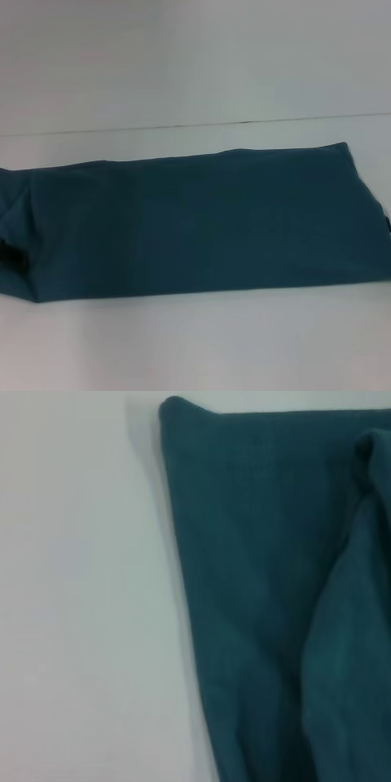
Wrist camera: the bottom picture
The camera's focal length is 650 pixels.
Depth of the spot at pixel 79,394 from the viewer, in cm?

Roughly 24.9cm from the viewpoint.

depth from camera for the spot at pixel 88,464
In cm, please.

23.8cm.

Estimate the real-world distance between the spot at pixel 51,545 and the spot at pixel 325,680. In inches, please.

It's about 4.0in.

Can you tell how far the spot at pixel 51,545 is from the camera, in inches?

I'd estimate 8.8in.

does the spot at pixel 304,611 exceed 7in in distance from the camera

Yes.

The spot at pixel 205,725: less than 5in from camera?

No.

